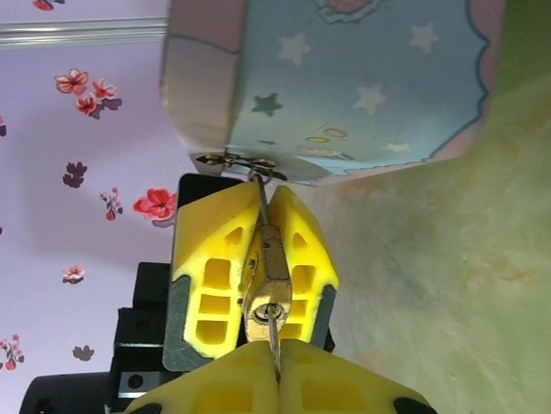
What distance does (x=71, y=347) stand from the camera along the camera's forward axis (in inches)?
29.99

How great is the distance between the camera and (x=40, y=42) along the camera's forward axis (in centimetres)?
78.2

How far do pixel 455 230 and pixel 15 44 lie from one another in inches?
37.39

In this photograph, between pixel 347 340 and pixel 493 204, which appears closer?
pixel 493 204

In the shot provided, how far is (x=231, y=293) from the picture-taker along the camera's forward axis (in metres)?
0.129

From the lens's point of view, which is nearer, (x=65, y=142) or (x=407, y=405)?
(x=407, y=405)

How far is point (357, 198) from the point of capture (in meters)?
0.256

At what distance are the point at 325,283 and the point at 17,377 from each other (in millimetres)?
879

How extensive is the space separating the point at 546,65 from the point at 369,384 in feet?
0.323

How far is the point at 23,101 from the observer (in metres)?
0.782

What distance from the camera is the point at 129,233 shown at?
79.2 centimetres

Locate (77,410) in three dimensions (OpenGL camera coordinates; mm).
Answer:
(-103, -106, -189)

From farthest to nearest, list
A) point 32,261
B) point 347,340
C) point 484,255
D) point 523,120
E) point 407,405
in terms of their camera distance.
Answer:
1. point 32,261
2. point 347,340
3. point 484,255
4. point 523,120
5. point 407,405

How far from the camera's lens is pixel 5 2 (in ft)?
2.278

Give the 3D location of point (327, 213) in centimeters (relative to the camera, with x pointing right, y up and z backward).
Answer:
(4.6, -0.6, -33.0)

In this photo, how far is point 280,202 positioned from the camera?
0.422 feet

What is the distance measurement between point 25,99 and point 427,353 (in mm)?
905

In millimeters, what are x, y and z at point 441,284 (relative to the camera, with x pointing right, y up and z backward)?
(73, -34, -165)

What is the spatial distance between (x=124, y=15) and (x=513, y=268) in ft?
2.842

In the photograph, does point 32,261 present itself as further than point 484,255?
Yes

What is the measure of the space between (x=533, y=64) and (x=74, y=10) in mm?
863

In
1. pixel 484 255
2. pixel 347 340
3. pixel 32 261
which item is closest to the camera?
pixel 484 255

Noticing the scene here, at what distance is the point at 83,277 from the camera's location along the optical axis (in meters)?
0.774
